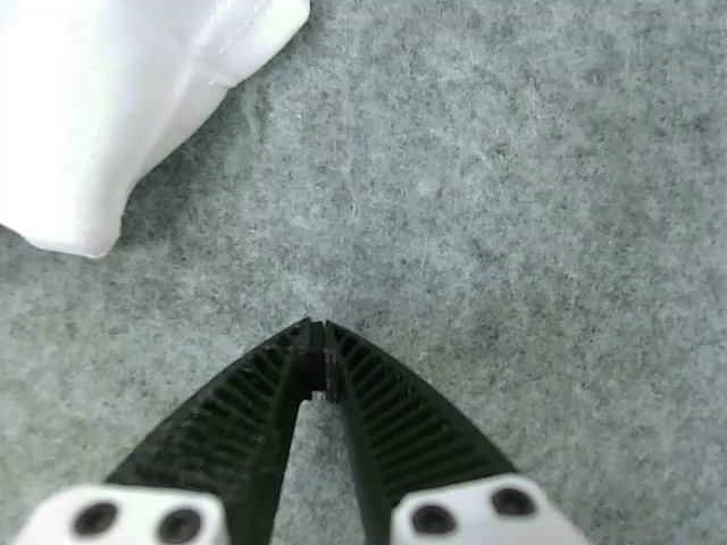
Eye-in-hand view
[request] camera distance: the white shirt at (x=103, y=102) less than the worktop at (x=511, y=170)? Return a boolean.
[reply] true
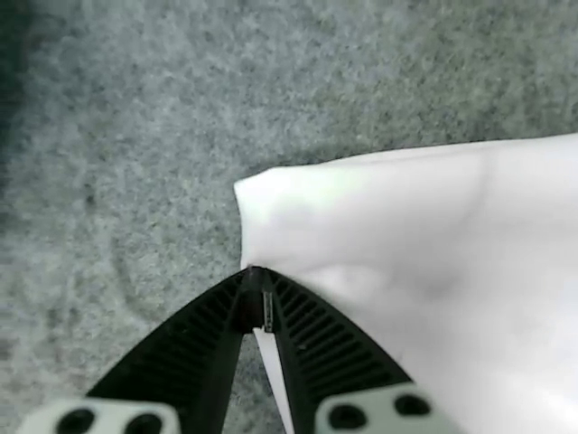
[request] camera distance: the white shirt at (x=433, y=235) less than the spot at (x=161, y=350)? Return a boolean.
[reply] false
